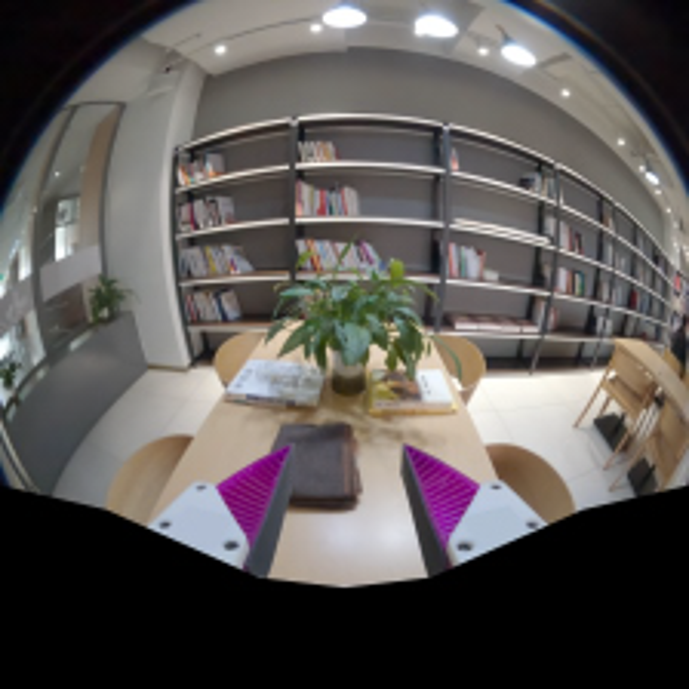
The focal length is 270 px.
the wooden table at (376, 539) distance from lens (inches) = 14
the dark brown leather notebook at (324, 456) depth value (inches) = 19
